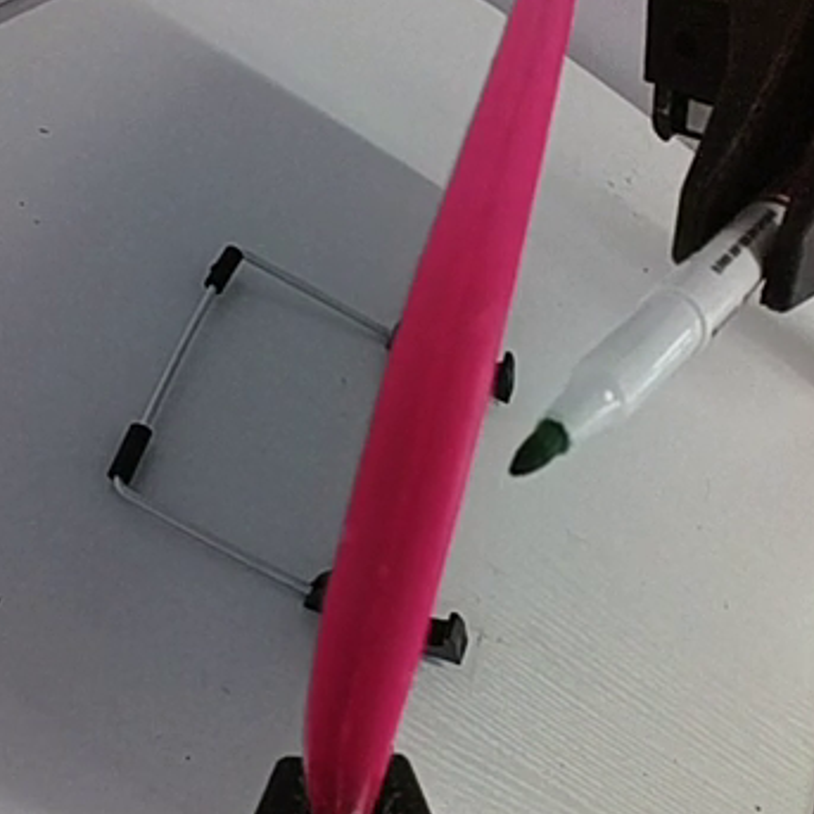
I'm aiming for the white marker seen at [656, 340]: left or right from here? right
